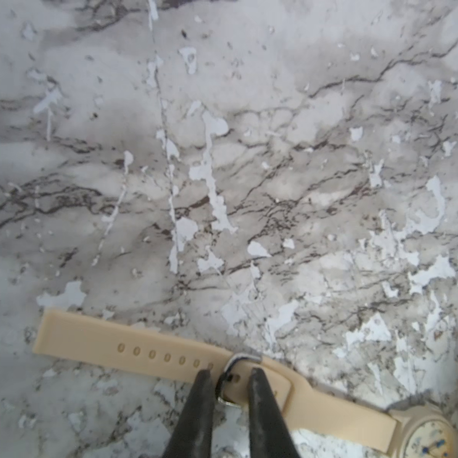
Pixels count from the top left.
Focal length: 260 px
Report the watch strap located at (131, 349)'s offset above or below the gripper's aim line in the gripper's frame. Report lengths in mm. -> Jog 12 mm up.
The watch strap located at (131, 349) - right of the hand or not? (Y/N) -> N
